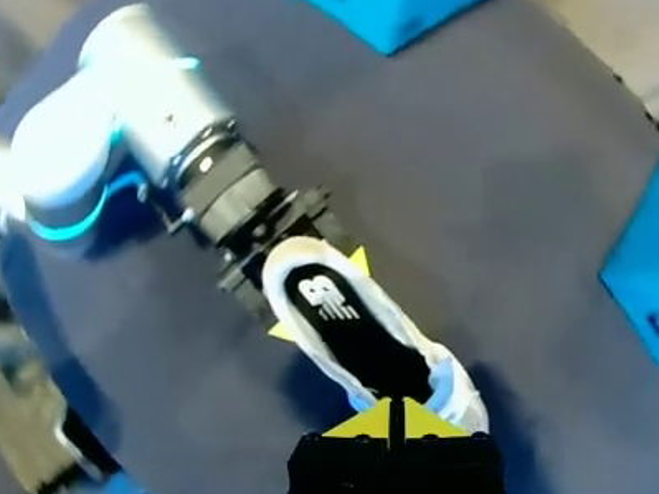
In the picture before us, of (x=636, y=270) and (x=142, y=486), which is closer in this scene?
(x=636, y=270)

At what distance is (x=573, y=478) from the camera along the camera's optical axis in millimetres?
331

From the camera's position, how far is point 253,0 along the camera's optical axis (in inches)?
16.42

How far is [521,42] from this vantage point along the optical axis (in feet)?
1.331

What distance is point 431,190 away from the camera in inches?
14.93

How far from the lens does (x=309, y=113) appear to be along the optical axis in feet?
1.286

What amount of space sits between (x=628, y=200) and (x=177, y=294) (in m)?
0.629

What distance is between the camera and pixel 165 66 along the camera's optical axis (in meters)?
0.253

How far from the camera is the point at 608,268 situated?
0.352 meters

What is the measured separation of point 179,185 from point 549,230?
0.415m

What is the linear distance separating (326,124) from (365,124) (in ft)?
0.151

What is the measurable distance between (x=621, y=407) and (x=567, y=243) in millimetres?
280

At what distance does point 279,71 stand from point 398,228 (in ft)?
0.817

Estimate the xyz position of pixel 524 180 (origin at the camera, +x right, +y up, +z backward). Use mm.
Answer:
(239, 87, -380)

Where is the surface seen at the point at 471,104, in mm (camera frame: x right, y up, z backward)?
(173, 186, -392)

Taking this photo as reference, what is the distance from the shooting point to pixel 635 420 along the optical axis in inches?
13.22

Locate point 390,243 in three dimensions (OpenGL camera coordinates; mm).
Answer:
(66, 4, -373)

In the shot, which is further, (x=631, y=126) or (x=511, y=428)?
(x=631, y=126)

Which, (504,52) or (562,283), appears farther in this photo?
(504,52)

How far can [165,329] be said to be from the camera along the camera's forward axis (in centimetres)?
36.7

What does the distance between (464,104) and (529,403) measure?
1.284 ft
